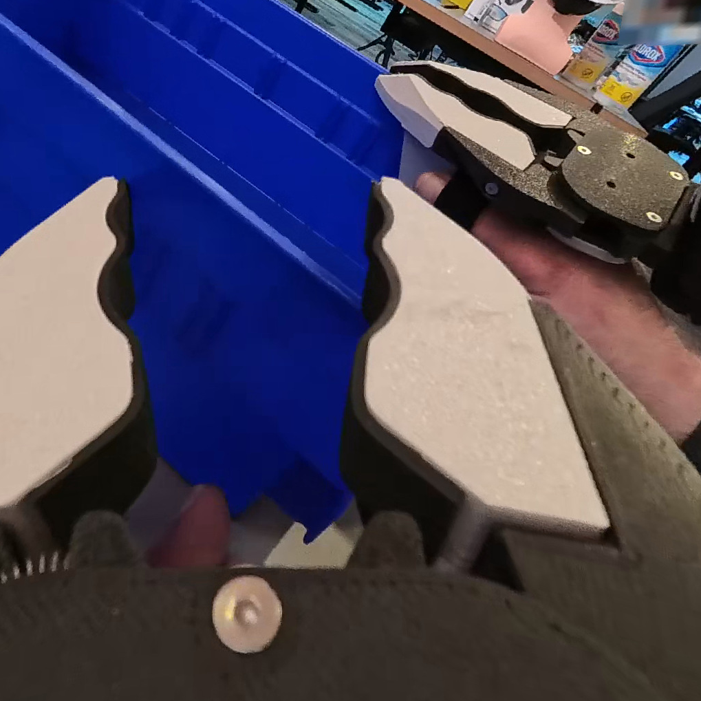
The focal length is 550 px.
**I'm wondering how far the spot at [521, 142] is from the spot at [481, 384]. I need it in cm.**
21.4 centimetres

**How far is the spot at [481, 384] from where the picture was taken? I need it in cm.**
8.2 centimetres

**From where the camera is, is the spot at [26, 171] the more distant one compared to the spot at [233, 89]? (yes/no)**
no

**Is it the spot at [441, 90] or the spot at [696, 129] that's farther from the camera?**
the spot at [696, 129]

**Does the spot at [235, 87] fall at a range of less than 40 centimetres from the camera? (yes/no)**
yes

